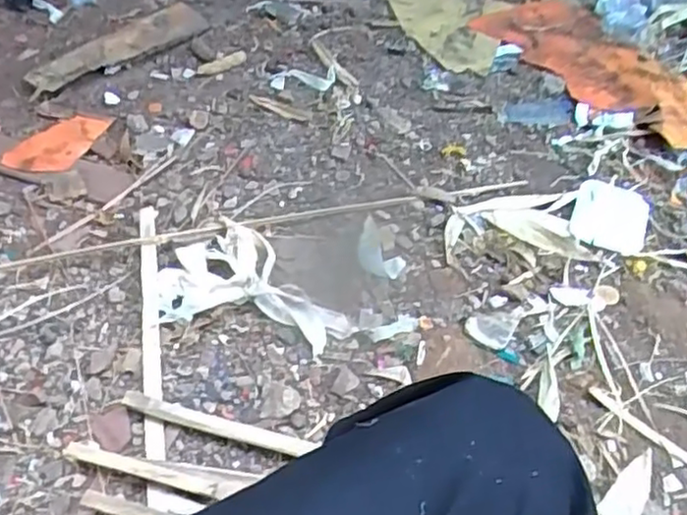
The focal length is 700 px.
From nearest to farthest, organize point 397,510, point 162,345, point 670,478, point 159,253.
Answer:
point 397,510, point 670,478, point 162,345, point 159,253

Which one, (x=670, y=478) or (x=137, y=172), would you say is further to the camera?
(x=137, y=172)

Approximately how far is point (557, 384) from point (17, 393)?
0.75 meters

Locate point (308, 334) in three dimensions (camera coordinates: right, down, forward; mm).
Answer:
(-52, 114, 1028)

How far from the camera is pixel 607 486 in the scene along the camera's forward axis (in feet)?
2.85

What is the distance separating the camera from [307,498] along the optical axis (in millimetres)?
330

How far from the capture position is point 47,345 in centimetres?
102.1

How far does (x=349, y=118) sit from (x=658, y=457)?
0.84m

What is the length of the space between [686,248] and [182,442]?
2.828ft

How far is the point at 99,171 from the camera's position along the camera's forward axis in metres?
1.28

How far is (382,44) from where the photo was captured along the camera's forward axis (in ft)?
5.17

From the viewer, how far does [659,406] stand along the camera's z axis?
3.136 feet

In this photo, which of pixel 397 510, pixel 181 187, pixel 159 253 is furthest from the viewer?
pixel 181 187

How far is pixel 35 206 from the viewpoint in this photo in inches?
48.52

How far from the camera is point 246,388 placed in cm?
96.7

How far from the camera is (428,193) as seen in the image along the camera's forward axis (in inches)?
49.57

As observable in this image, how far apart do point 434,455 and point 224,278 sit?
2.546ft

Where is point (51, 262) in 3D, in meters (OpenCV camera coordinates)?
(-0.472, 0.009, 1.128)

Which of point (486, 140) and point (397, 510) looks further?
point (486, 140)

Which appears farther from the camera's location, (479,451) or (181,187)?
(181,187)

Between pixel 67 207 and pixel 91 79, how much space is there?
38.0 centimetres

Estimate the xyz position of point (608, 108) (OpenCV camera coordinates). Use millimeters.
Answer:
(529, -297, 1393)

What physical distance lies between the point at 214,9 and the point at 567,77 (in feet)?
2.72
